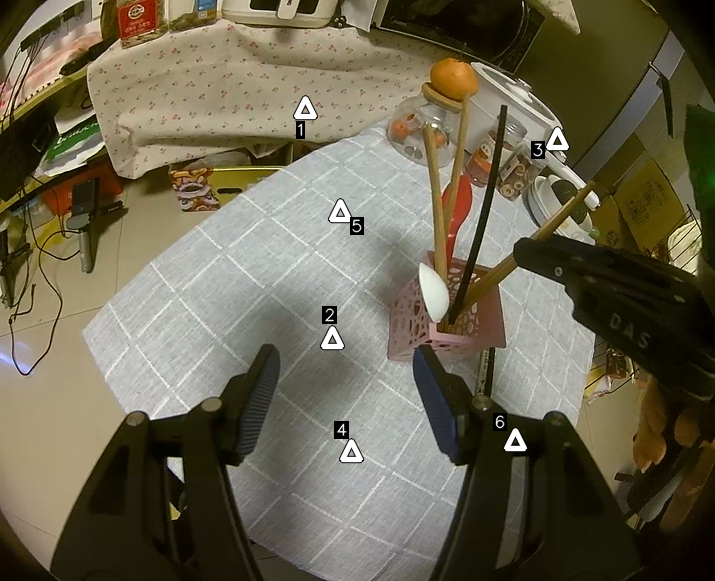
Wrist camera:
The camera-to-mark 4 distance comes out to 0.22 m.
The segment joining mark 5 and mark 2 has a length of 0.16 m.
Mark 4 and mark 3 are 0.96 m apart.
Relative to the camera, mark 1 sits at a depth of 0.51 m.
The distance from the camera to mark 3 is 0.58 m.
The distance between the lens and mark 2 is 0.27 m.
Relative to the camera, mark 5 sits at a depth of 0.34 m.
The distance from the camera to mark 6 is 0.06 m.
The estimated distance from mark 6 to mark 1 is 0.64 m.
